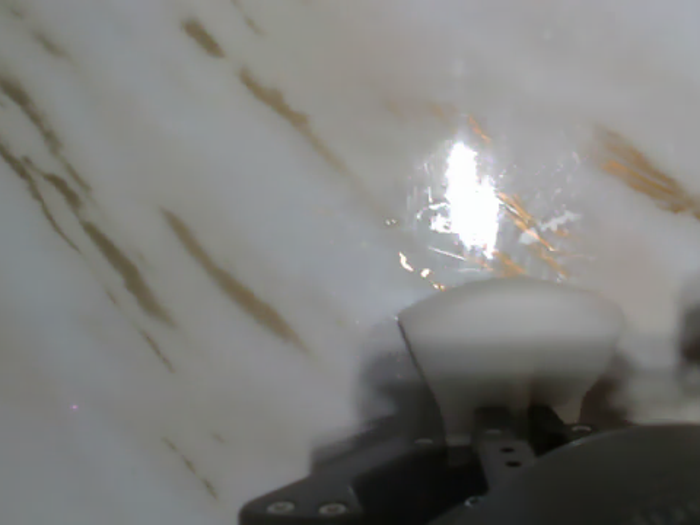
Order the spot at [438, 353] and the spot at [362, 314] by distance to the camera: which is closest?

the spot at [438, 353]

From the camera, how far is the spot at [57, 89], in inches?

approximately 10.1 inches

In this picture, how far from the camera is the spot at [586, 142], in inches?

approximately 9.1 inches

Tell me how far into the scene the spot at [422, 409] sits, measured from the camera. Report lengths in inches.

approximately 9.3 inches

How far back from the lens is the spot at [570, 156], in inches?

approximately 9.1 inches

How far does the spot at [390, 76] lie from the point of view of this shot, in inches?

approximately 9.5 inches

